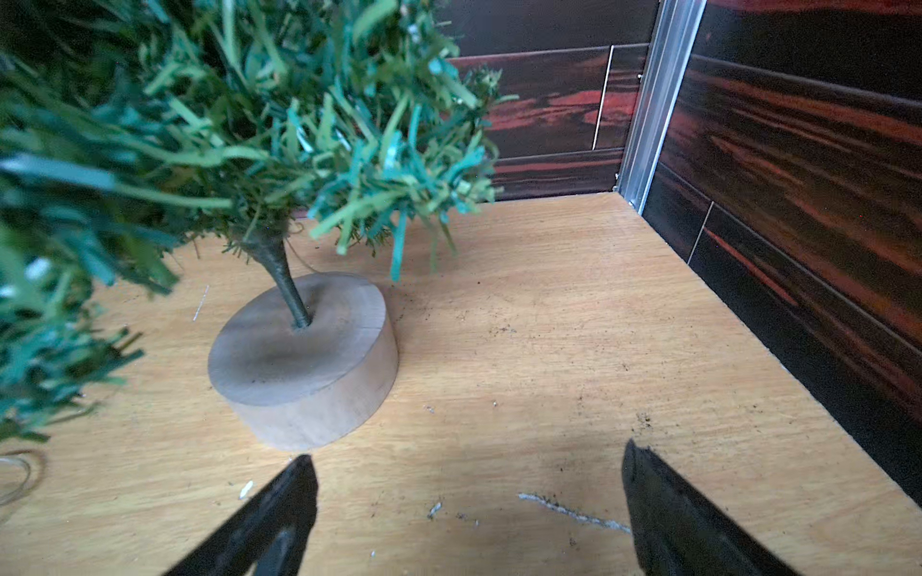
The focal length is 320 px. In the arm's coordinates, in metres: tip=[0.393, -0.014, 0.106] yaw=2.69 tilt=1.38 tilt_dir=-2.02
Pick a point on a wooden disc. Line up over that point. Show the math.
Wooden disc: at (302, 382)
Where the gripper would land: (476, 572)
Error right in the image ≈ -0.094 m
Error up in the image ≈ 0.067 m
Image right, in the arm's axes = (cos(yaw), sin(yaw)) = (cos(2.69), sin(2.69)) = (-0.900, 0.436)
Image up, in the arm's axes = (-sin(yaw), cos(yaw)) = (-0.436, -0.900)
Move = error right × image right + error up × image up = -0.094 × (-0.900, 0.436) + 0.067 × (-0.436, -0.900) = (0.055, -0.101) m
New position = tip + move = (0.393, -0.014) + (0.055, -0.101) = (0.448, -0.115) m
Length of the move = √(0.055² + (-0.101)²) = 0.115 m
Lined up already (within 0.02 m)? 0.115 ≥ 0.02, so no
